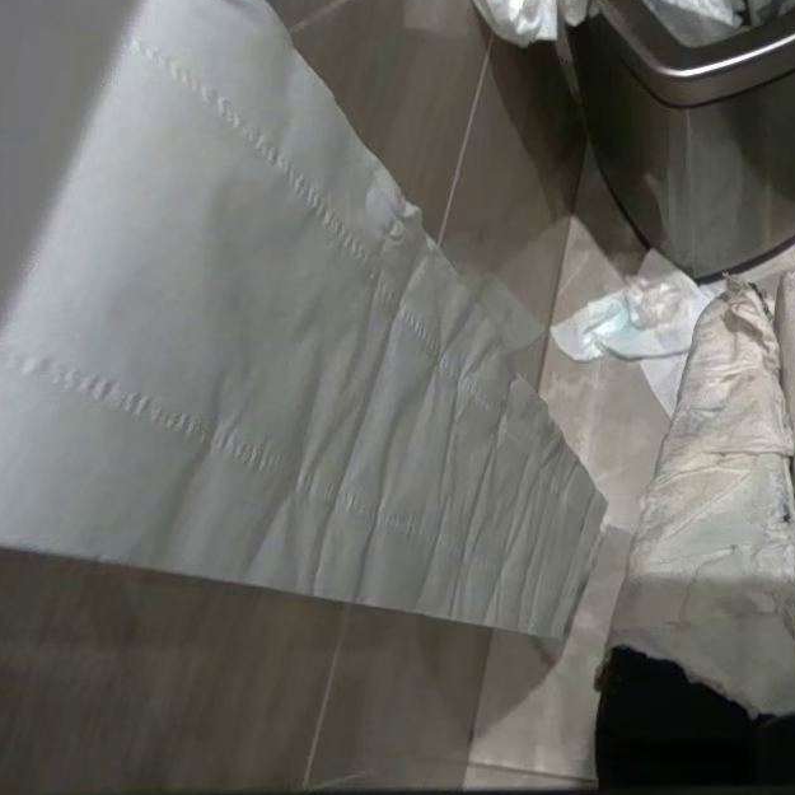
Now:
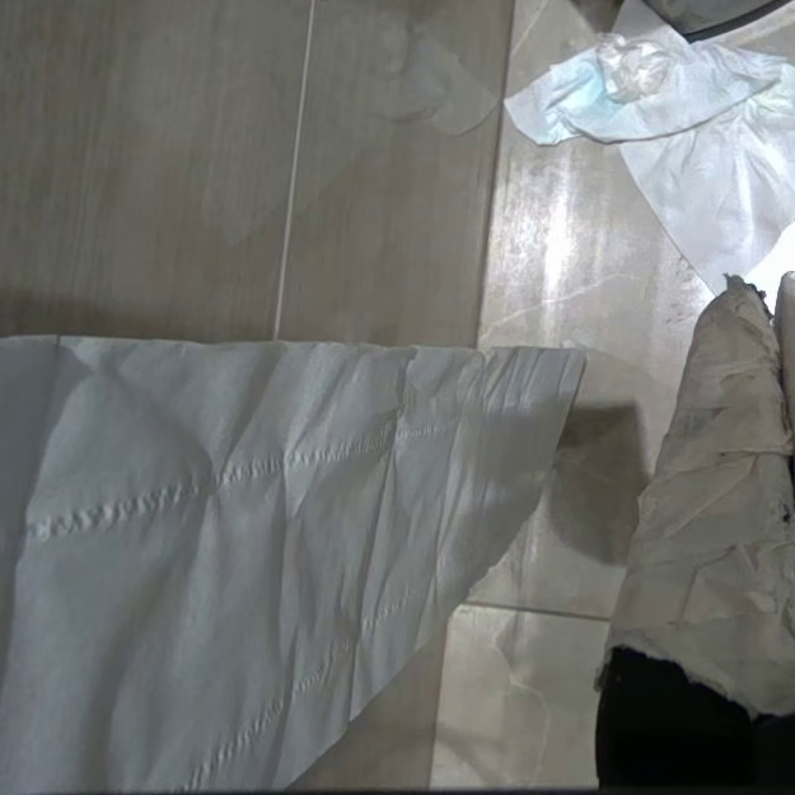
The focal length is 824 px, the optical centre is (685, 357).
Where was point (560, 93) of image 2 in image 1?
[594, 322]
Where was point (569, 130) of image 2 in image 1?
[600, 349]
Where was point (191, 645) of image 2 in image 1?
[412, 449]
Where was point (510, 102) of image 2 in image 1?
[555, 329]
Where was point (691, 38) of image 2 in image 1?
[698, 282]
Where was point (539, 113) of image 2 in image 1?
[578, 337]
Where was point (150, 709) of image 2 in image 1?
[395, 466]
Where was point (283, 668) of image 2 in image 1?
[435, 523]
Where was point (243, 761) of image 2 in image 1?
[411, 563]
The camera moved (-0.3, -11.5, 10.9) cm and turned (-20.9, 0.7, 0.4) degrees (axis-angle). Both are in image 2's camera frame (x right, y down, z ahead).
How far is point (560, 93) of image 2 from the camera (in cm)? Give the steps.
In image 1: (594, 322)
Lens distortion: small
Corrected for the turn = (594, 322) rotated by (20.9, -0.7, -0.4) degrees = (574, 2)
Shift in y = 2 − 93 = -91 px
Pixels from centre = 2 − 357 = -355 px
Depth = (focal length × move down − pixels from centre × move ahead) / shift = (824 × (-11.5) − (-355) × 10.9) / (-91) = (-9476 − (-3869.5)) / (-91) = -5606.5 / (-91) = 61.6 cm
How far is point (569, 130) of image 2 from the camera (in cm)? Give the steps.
In image 1: (600, 349)
Lens distortion: small
Corrected for the turn = (600, 349) rotated by (20.9, -0.7, -0.4) degrees = (582, 34)
Shift in y = 34 − 130 = -96 px
Pixels from centre = 34 − 357 = -323 px
Depth = (focal length × move down − pixels from centre × move ahead) / shift = (824 × (-11.5) − (-323) × 10.9) / (-96) = (-9476 − (-3520.7)) / (-96) = -5955.3 / (-96) = 62.0 cm
